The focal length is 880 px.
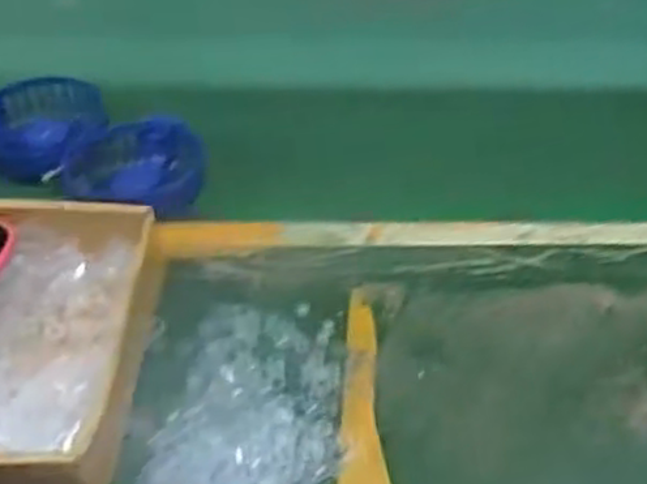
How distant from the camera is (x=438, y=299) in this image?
21.24 inches

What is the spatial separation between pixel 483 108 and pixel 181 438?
1.972 feet

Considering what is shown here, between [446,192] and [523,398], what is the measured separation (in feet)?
1.708

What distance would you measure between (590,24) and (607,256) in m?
0.446

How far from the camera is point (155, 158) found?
0.637m

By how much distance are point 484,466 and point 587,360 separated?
0.090 metres

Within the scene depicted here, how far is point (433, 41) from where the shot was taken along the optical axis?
0.933 metres

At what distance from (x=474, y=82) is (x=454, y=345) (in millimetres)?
499

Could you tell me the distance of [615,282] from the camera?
0.539 m

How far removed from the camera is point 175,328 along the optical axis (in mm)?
533

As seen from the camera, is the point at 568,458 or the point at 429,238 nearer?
the point at 568,458

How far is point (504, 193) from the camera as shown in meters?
0.987

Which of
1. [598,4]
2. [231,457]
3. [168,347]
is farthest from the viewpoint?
[598,4]

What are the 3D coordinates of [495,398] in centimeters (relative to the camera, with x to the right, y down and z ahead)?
(9.8, 8.9, 49.7)

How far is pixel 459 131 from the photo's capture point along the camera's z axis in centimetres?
97.3

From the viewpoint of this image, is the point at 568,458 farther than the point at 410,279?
No

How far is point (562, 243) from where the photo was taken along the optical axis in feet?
1.863

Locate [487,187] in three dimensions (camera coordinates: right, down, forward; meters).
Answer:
(0.186, -0.062, 0.988)

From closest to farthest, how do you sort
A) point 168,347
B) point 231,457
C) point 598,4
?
point 231,457 → point 168,347 → point 598,4

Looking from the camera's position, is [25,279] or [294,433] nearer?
[294,433]

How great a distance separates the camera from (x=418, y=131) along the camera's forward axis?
974 millimetres

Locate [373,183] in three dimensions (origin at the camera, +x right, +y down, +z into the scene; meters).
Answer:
(0.057, -0.066, 0.991)

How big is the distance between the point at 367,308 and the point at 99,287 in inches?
6.22
